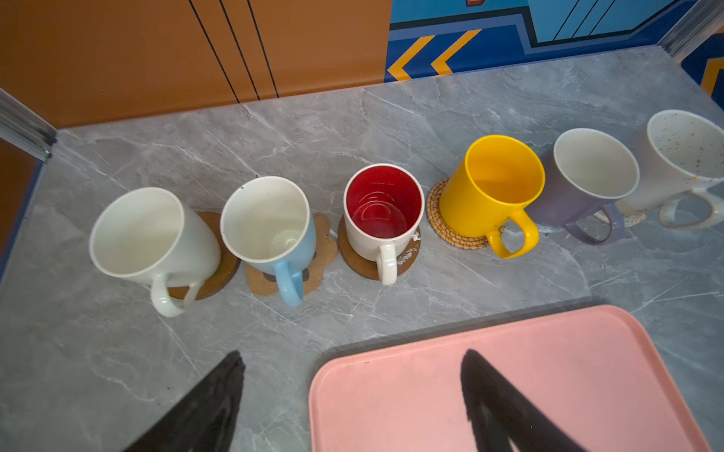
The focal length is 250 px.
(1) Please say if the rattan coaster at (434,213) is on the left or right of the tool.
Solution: right
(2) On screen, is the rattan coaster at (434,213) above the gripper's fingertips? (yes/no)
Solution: yes
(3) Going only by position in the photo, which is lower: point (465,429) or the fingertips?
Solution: point (465,429)
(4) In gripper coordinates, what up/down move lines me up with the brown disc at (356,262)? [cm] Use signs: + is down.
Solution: 9.9
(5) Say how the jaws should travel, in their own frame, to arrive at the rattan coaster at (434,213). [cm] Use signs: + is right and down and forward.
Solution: (11.8, 6.1, 25.9)
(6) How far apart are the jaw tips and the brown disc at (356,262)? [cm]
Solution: 22.7
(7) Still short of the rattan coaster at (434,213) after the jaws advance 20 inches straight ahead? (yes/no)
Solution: no
